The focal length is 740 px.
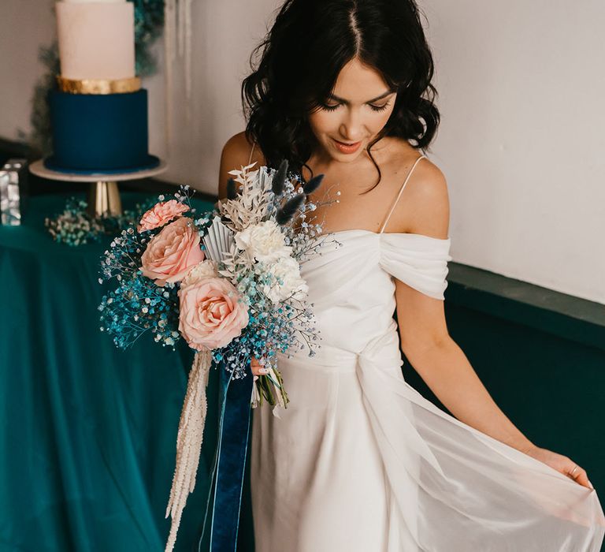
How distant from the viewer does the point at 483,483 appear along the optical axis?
1586 millimetres

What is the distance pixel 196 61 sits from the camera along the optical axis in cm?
266

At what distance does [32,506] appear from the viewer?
8.23ft

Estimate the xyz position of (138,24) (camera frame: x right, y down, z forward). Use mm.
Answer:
(-598, -914, 2695)

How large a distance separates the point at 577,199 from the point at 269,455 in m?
0.99

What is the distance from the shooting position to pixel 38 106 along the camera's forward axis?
3504 millimetres

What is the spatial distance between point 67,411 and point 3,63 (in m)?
2.01

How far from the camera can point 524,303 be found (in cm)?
191

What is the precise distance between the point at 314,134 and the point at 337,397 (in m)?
0.61

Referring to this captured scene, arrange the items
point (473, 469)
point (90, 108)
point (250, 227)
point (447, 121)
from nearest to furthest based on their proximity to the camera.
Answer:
point (250, 227) < point (473, 469) < point (447, 121) < point (90, 108)

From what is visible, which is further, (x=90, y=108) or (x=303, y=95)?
(x=90, y=108)

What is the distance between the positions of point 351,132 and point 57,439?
158 cm

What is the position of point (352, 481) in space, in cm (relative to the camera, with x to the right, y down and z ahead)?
(11, 45, 163)

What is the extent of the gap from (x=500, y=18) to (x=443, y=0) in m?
0.17

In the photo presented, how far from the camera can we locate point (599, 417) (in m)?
1.88

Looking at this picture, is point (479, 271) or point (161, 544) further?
point (161, 544)

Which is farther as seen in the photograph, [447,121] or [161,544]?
[161,544]

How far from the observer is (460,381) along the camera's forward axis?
1689 millimetres

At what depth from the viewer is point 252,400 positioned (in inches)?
64.0

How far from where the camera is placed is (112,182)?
2.60m

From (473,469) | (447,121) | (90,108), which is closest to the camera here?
(473,469)

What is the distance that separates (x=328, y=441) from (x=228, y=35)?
150cm

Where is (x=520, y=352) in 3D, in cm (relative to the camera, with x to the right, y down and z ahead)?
(59, 21, 202)
